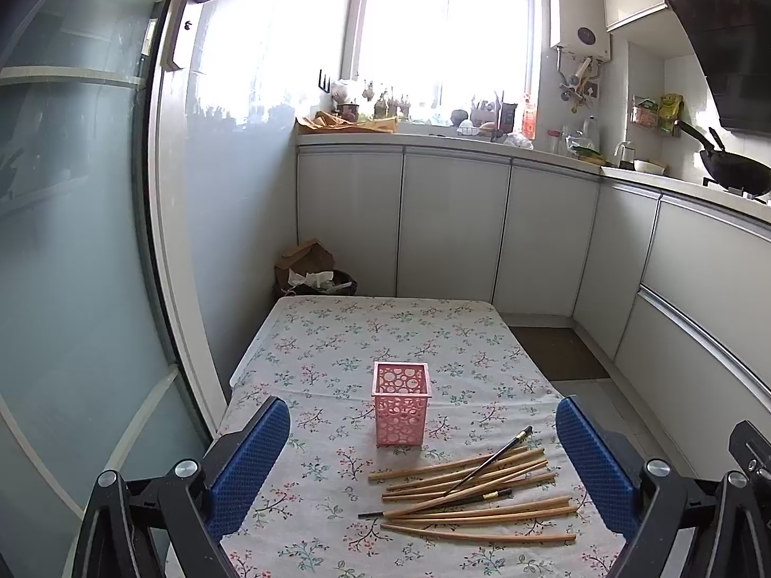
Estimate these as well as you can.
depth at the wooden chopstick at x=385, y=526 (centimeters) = 31.8
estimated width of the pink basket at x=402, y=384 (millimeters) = 67
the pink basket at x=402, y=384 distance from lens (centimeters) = 47.4
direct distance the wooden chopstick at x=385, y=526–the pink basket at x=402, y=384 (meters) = 0.210
